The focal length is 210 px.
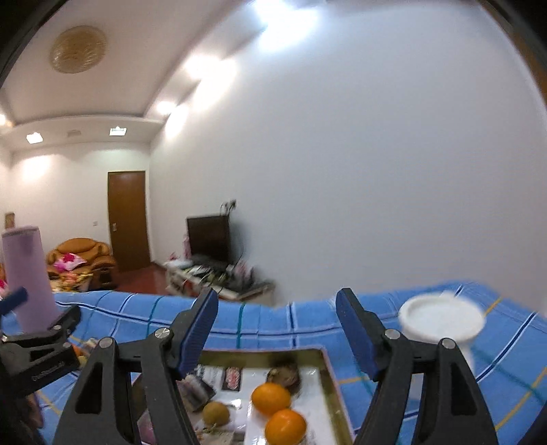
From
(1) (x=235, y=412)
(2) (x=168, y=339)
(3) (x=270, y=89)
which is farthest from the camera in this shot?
(3) (x=270, y=89)

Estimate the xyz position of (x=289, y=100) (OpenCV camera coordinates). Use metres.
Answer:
(0.101, -0.988, 1.301)

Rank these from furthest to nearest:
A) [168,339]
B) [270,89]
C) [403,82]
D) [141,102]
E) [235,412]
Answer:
[141,102] > [270,89] > [403,82] > [235,412] > [168,339]

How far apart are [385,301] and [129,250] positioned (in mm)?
4616

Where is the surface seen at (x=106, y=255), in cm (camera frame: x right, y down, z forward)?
(-292.0, 33.0, 274.3)

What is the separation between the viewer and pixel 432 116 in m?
0.714

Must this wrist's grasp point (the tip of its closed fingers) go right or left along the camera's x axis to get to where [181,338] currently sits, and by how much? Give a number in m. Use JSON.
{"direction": "left", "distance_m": 0.038}

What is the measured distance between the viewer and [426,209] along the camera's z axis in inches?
33.44

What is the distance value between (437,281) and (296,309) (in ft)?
3.214

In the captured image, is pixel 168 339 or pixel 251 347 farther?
pixel 251 347

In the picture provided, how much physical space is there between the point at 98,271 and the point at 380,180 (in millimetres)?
3612

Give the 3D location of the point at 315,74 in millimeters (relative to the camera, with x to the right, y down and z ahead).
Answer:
(271, -1123, 1120)

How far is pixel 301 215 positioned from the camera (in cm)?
138.5

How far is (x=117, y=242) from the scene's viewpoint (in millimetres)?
3386

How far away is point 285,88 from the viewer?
4.278ft

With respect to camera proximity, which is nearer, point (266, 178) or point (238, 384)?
point (238, 384)

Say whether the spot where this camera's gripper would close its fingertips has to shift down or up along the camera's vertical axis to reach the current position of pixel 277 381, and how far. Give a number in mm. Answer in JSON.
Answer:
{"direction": "down", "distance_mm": 121}

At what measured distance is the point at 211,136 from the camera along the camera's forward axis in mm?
2009

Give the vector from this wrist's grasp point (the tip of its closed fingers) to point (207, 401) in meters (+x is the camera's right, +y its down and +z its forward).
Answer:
(-0.074, 0.137, 0.032)

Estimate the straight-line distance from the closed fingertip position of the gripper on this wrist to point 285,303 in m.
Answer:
1.513

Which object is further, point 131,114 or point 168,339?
point 131,114

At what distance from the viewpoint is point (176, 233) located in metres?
2.858

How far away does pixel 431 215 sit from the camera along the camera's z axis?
0.834 meters

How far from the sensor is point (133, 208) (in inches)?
143.70

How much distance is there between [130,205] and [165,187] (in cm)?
136.8

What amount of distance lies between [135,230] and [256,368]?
14.899 feet

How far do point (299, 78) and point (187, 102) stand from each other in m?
2.093
